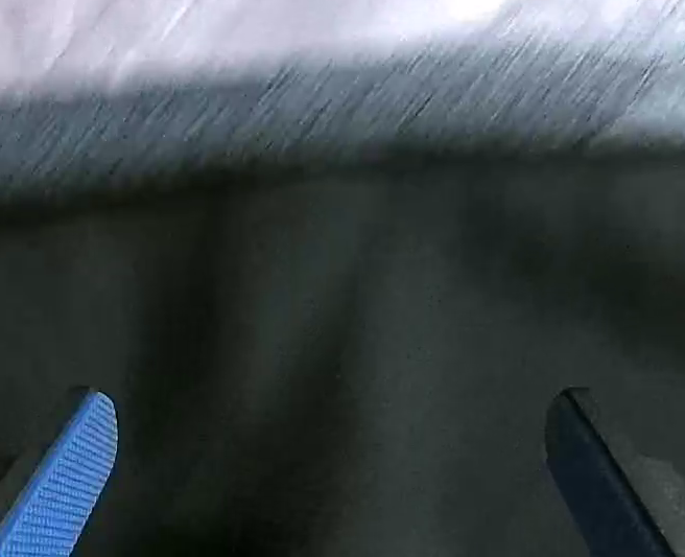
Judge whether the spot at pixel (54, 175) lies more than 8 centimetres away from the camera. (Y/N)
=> Y
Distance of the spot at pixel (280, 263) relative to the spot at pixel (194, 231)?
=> ~2.3 centimetres
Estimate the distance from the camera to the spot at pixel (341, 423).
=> ~15.5 centimetres
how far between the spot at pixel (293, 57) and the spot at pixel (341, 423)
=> ~9.9 centimetres
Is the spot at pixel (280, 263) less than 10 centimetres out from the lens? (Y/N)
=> N
